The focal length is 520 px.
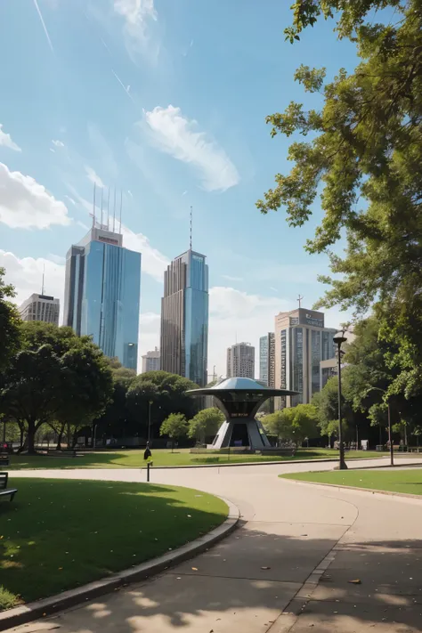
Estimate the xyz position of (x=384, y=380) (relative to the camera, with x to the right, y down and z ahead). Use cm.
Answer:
(1950, 722, 5847)

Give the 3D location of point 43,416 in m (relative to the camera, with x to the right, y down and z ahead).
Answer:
(-17.21, 10.22, 53.22)

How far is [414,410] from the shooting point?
53594 mm

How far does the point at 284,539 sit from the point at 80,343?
46.5 meters

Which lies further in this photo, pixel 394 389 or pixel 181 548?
pixel 394 389

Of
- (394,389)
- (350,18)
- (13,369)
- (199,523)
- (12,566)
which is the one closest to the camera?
(12,566)

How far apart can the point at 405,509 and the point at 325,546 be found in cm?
569

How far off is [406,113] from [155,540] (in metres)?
9.17

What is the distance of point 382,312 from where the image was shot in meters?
15.6

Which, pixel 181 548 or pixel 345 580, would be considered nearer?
pixel 345 580

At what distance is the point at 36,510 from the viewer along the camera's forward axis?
1080cm

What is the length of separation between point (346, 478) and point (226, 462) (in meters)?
19.7

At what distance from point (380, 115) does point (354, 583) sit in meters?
7.56

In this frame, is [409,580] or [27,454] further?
[27,454]

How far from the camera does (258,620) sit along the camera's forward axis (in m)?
5.21

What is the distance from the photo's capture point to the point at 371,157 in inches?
382

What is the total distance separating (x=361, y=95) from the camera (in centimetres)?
929

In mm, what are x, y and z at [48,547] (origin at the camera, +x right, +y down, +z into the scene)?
(-2400, 3406, 7668)

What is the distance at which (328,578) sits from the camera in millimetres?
6750

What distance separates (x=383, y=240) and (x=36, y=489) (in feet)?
38.8

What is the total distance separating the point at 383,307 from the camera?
611 inches

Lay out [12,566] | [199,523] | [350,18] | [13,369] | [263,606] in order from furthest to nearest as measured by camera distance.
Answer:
[13,369]
[199,523]
[350,18]
[12,566]
[263,606]

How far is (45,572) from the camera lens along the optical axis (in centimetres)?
652
